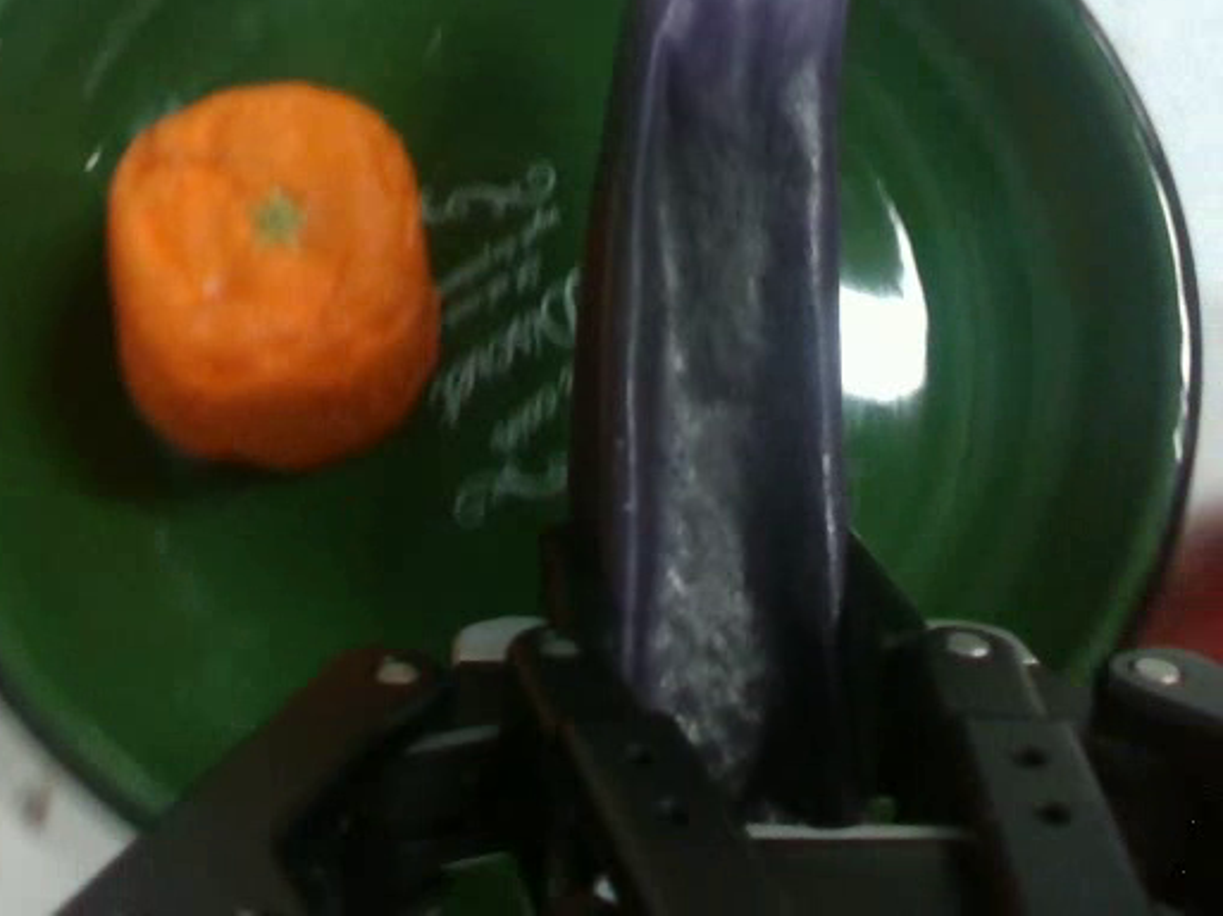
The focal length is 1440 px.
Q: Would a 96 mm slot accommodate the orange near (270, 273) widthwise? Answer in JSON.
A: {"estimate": true}
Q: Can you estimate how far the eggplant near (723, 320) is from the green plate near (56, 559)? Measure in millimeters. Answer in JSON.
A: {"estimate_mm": 130}
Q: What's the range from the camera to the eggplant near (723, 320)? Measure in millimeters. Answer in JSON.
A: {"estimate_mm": 163}
